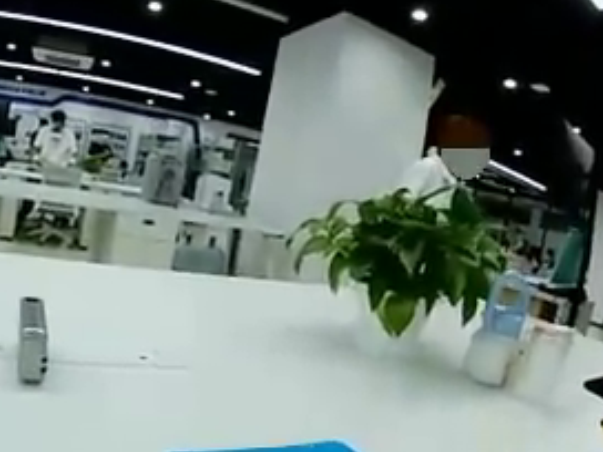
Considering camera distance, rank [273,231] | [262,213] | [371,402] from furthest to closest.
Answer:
[262,213] > [273,231] > [371,402]

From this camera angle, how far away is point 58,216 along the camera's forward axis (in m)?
4.358

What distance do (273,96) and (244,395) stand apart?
3493mm

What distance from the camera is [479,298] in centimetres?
78.7

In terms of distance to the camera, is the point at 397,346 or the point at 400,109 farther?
the point at 400,109

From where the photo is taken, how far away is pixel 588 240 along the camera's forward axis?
168.7 cm

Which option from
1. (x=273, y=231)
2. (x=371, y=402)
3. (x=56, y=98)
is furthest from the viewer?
(x=56, y=98)

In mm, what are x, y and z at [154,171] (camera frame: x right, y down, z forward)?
(-1076, -406, 3307)

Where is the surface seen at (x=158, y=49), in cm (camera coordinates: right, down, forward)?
(-155.9, -202.2, 486.3)

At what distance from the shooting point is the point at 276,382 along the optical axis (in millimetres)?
616

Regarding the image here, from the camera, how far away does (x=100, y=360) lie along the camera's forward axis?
1.772 ft

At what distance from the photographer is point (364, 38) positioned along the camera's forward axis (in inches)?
127.99

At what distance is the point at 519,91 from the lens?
13.048 feet

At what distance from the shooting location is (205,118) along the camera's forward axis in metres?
5.123

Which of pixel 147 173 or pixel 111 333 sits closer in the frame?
pixel 111 333

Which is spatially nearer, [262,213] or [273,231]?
[273,231]

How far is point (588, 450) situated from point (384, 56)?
126.64 inches

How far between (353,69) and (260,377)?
2.947 m

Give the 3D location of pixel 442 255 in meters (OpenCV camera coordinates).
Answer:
(0.236, 0.048, 0.754)

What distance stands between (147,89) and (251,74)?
1.201 m

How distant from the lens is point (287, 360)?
0.713 m

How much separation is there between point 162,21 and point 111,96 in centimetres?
109.6

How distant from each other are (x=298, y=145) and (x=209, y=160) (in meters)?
1.712
